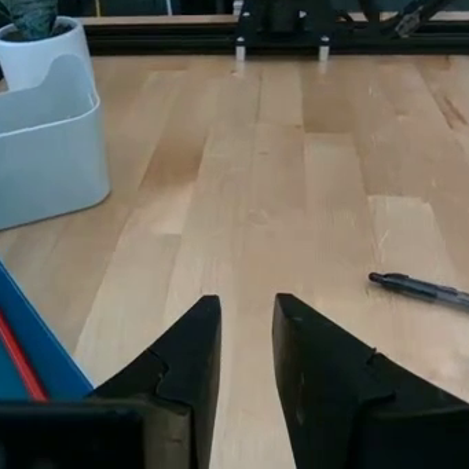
Q1. Is the white bin at [13, 145] right or left of the gripper's fingertips from this viewpoint?
A1. left

Q2. Does a 80 millimetres forward stroke of the gripper carry the fingertips past the white bin at [13, 145]?
A2. no

